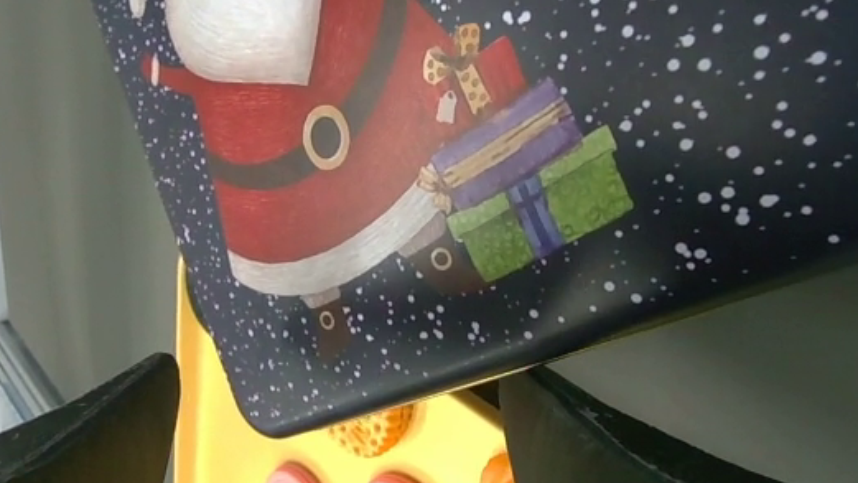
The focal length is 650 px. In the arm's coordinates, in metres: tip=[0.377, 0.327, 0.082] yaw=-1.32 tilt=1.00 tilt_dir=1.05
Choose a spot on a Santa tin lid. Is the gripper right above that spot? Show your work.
Santa tin lid: pixel (684, 126)
Where the gripper would land: (337, 366)
Error right in the picture: about 0.069 m
Error up in the picture: about 0.056 m
Picture right, in the arm's axes = (cos(yaw), sin(yaw)) = (cos(-1.32), sin(-1.32)) = (0.248, -0.969)
Picture up, in the arm's axes = (-sin(yaw), cos(yaw)) = (0.969, 0.248)
Move = error right * picture right + error up * picture up = 0.069 * (0.248, -0.969) + 0.056 * (0.969, 0.248) = (0.071, -0.053) m
New position = tip + move = (0.377, 0.327) + (0.071, -0.053) = (0.448, 0.274) m
Length of the move = sqrt(0.071^2 + (-0.053)^2) = 0.089 m
Lined up (within 0.02 m)? 0.089 >= 0.02, so no
